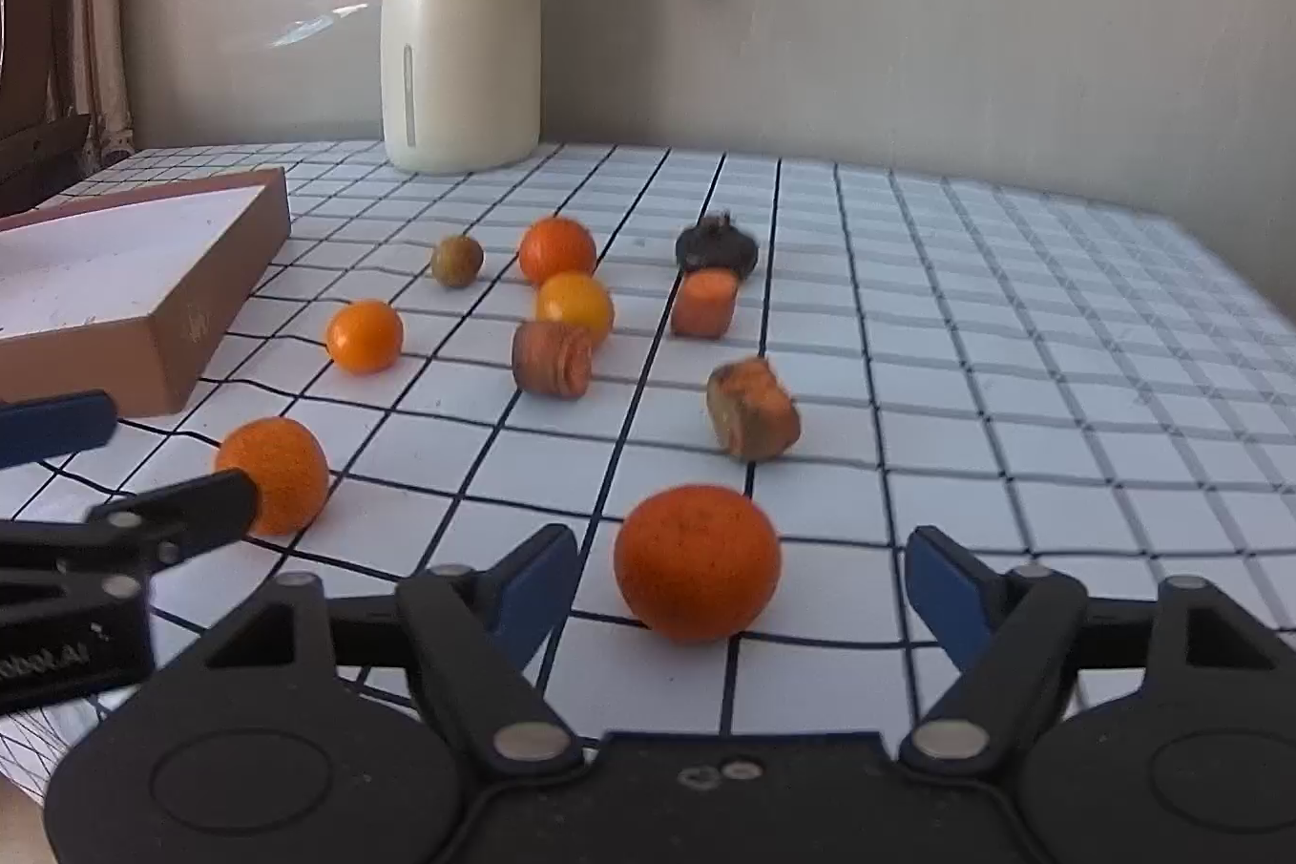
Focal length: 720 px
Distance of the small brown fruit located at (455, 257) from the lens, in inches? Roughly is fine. 13 inches
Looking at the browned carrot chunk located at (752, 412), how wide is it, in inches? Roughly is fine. 1 inch
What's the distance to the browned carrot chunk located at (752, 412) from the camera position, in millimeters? 236 millimeters
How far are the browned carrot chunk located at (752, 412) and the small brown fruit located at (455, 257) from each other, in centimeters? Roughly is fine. 20 centimeters
